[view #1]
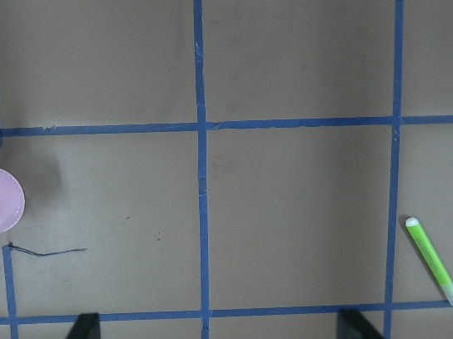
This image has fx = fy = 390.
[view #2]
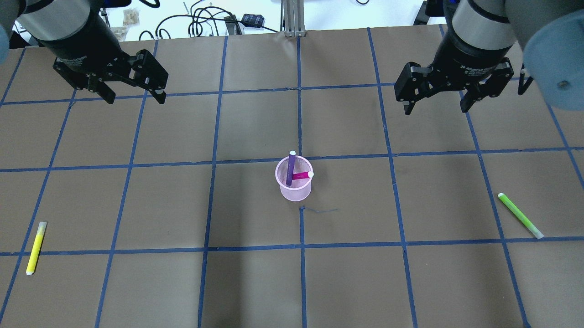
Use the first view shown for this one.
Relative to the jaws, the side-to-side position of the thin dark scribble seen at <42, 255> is 19.4 centimeters left.
